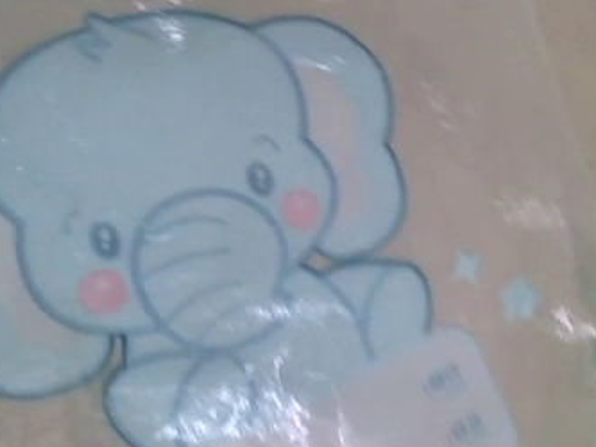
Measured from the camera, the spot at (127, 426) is 237 mm away.
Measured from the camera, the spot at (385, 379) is 264 mm away.
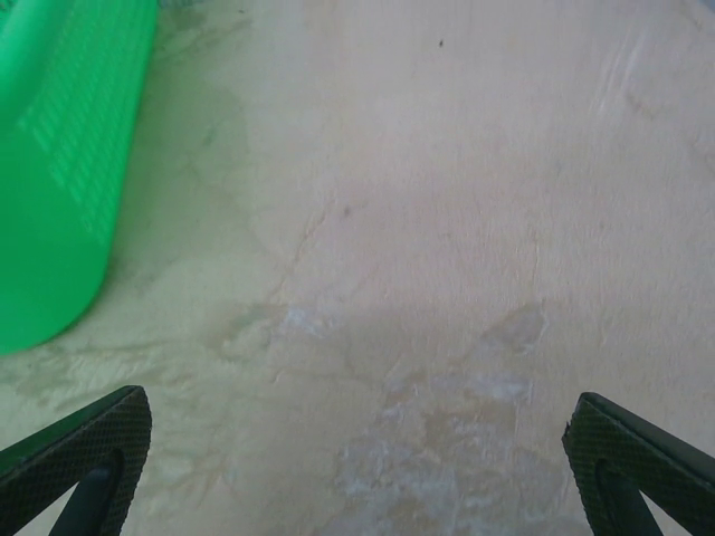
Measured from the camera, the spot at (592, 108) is 220 mm away.
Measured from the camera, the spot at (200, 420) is 152 mm away.
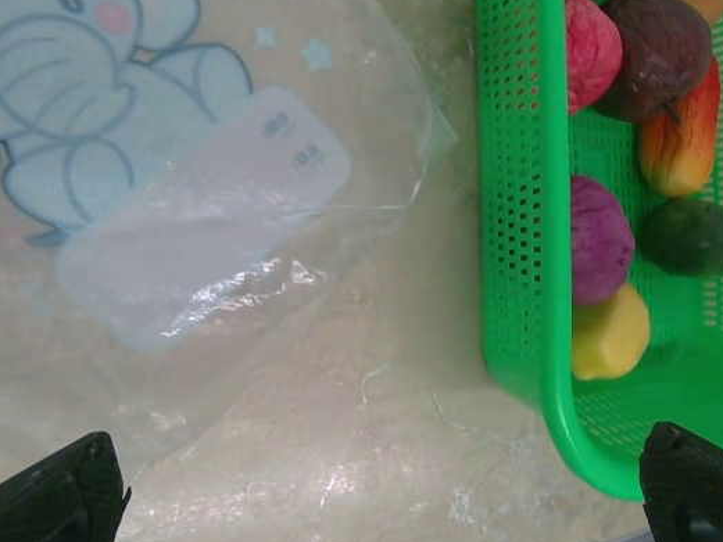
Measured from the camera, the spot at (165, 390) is 257 mm away.
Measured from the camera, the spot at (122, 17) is 252 mm away.
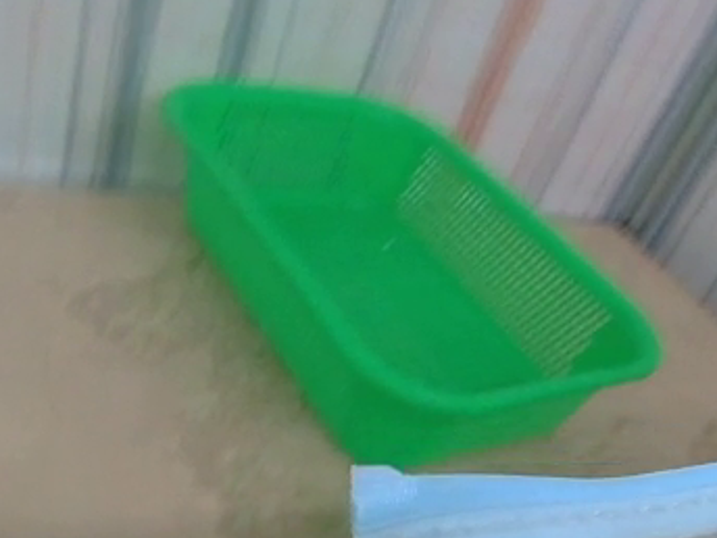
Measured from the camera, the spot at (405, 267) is 713 mm away.
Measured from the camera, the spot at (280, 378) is 546 mm away.
